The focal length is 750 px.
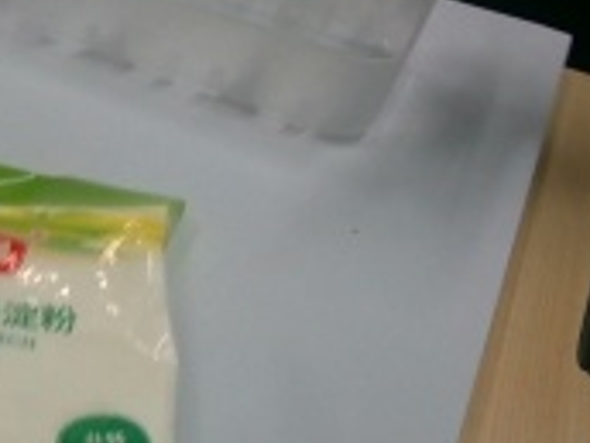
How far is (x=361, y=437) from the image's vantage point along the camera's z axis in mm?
252

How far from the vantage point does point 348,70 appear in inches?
14.04

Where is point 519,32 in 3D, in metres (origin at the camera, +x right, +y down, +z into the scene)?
(0.153, -0.133, 0.554)

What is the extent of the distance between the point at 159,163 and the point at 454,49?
0.249 metres

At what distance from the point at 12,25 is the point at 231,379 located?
26.9cm

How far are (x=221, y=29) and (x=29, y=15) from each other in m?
0.122

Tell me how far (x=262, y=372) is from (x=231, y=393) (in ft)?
0.050

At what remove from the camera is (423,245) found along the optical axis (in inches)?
13.34

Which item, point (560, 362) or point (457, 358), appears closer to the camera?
point (457, 358)

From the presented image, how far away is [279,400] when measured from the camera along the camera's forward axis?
0.255 metres

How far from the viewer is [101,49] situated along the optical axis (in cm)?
39.9

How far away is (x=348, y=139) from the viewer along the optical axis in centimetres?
39.2

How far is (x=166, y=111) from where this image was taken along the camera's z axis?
1.232ft

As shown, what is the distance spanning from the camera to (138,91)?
38.5 centimetres

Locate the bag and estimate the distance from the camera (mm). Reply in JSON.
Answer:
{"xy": [15, 386], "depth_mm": 198}

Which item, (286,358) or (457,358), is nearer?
(286,358)

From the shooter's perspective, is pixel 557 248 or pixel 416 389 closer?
pixel 416 389

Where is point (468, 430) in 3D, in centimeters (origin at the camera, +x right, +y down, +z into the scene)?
(5.9, 7.3, 27.9)
